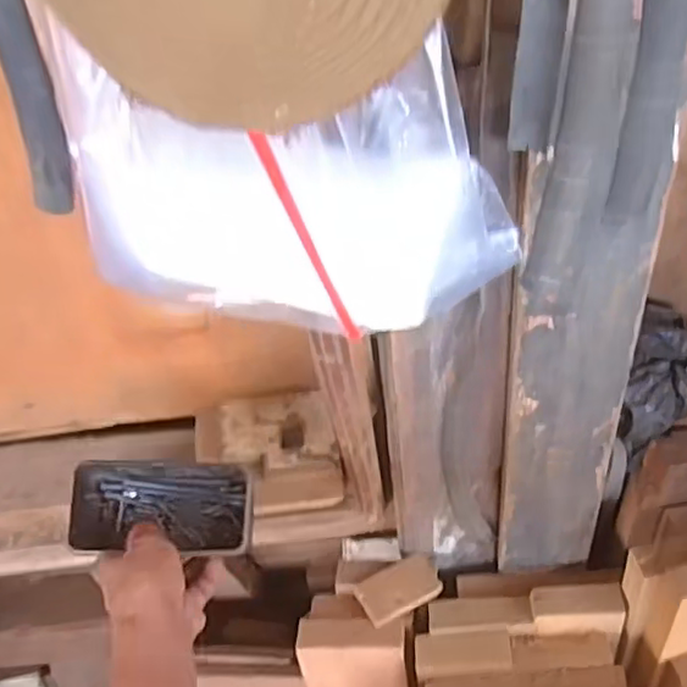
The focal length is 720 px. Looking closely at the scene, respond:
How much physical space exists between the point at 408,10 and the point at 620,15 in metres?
0.207

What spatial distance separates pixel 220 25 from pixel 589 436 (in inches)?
17.82

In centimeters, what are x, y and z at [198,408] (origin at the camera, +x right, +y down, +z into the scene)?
(-14.5, 7.5, 80.2)

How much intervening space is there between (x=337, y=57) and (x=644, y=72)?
234 millimetres

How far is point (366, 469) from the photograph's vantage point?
0.662 metres

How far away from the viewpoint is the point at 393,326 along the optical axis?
38.8 centimetres

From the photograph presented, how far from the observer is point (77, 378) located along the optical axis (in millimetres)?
794

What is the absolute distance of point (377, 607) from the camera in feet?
2.300

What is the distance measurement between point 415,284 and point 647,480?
43.0 centimetres

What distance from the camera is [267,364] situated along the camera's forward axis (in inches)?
29.29

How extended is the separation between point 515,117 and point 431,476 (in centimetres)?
34.0

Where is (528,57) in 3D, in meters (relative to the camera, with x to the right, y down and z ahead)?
(0.104, -0.150, 0.417)

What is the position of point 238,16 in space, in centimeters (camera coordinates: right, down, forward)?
(-2.7, -9.4, 25.2)

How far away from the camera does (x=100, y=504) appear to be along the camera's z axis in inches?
26.36

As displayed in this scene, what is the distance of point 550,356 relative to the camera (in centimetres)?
54.4

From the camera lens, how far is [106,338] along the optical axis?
74.0cm

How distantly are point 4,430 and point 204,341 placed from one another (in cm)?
26.7

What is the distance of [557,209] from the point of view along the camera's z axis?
0.469 metres
